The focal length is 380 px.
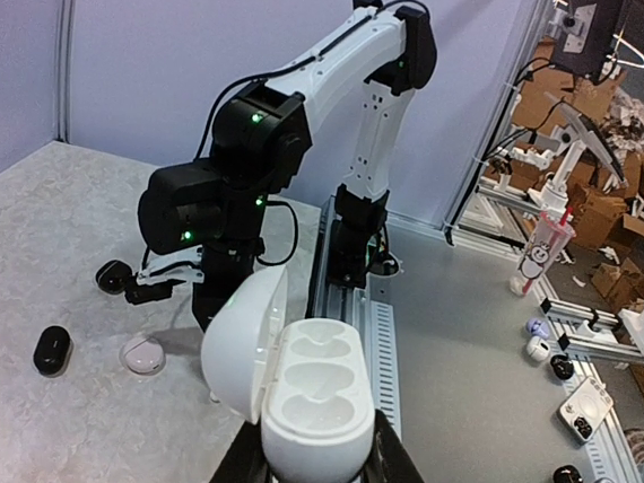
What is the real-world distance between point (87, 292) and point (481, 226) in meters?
0.950

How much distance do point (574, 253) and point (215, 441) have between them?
148.13 inches

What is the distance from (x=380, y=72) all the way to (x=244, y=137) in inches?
9.47

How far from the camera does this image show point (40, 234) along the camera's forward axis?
0.524m

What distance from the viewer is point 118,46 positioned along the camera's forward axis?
0.726 m

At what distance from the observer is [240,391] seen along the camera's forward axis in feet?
0.234

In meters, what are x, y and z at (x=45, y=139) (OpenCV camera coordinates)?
(-0.705, -0.256, 0.782)

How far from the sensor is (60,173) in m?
0.680

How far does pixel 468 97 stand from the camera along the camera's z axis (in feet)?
2.419

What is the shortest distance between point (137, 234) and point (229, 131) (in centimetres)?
37.6

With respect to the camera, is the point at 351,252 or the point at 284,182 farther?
the point at 351,252

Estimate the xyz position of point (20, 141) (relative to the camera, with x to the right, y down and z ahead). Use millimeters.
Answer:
(-703, -228, 685)

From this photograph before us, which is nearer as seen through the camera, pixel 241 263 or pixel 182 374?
pixel 241 263

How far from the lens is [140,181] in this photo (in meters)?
0.738

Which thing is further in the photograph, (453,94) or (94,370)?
(453,94)

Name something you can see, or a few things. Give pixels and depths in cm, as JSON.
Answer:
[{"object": "charging case", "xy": [310, 398], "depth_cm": 7.5}]

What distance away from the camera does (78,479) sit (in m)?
0.275

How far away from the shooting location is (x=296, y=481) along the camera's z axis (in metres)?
0.067
